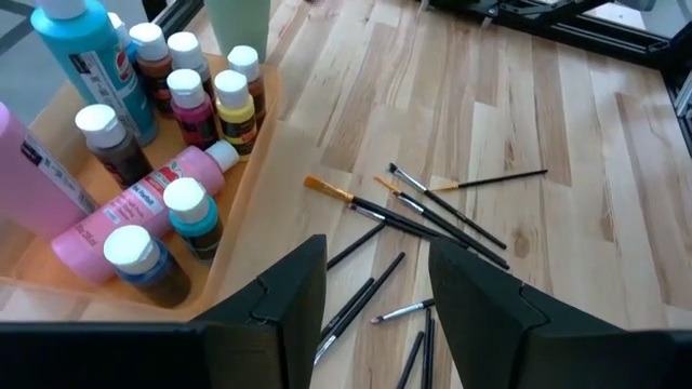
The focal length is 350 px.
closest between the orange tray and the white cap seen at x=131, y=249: white cap
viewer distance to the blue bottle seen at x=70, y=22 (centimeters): 25.2
